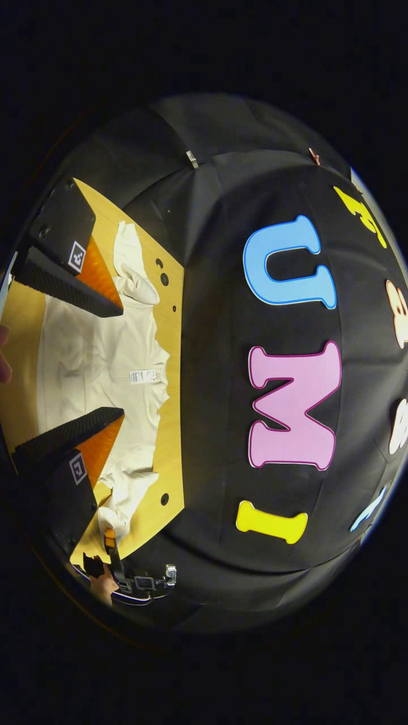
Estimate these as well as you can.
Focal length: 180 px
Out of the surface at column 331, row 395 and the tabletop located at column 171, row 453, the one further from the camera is the tabletop located at column 171, row 453.
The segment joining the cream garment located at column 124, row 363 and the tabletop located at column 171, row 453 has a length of 0.398 meters.
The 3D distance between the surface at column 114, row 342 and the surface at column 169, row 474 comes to 0.521 meters.
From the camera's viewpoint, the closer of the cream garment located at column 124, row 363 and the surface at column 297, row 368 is the surface at column 297, row 368.
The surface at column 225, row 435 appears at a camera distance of 0.522 meters.
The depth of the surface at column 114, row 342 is 0.426 meters.
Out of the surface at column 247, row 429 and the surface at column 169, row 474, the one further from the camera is the surface at column 169, row 474.
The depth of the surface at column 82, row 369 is 0.309 meters.
